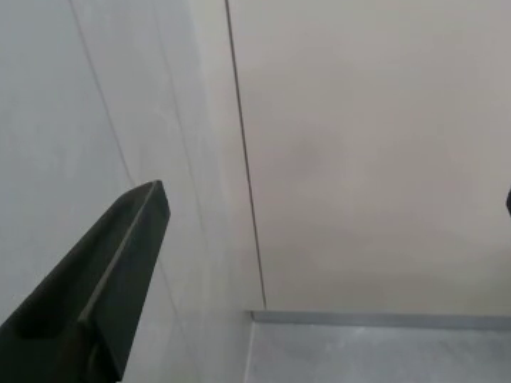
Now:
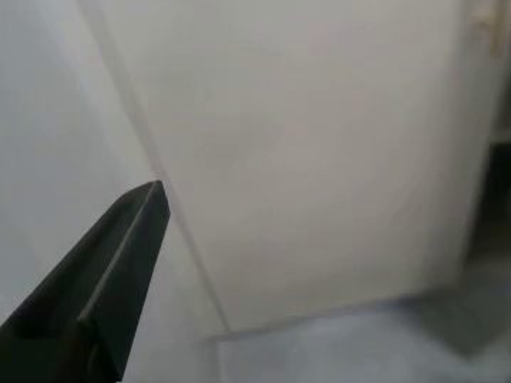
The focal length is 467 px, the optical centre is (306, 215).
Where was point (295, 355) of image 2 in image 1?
[328, 353]
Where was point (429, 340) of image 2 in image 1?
[474, 372]
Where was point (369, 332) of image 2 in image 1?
[411, 348]
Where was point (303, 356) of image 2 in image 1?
[337, 357]
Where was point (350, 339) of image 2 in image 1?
[390, 351]
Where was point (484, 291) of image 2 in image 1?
out of view
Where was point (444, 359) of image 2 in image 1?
out of view
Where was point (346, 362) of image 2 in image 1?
[381, 373]
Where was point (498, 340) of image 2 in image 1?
out of view
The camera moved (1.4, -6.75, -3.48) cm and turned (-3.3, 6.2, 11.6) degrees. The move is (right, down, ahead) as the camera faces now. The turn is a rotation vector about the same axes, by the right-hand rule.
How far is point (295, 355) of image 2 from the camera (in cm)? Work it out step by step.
Match in image 1: (328, 353)
Lens distortion: small
Corrected for the turn = (328, 353) rotated by (3.3, -6.2, -11.6) degrees = (302, 322)
Disparity in y = 322 - 355 = -33 px
Pixels from centre = 322 - 215 = 107 px
Depth = (focal length · move down - pixels from centre · move ahead) / disparity = (467 · (-6.75) - 107 · (-3.48)) / (-33) = (-3152.25 - (-372.36)) / (-33) = -2779.89 / (-33) = 84.2 cm
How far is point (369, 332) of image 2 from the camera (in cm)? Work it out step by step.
Match in image 1: (411, 348)
Lens distortion: small
Corrected for the turn = (411, 348) rotated by (3.3, -6.2, -11.6) degrees = (379, 299)
Disparity in y = 299 - 332 = -33 px
Pixels from centre = 299 - 215 = 84 px
Depth = (focal length · move down - pixels from centre · move ahead) / disparity = (467 · (-6.75) - 84 · (-3.48)) / (-33) = (-3152.25 - (-292.32)) / (-33) = -2859.93 / (-33) = 86.7 cm
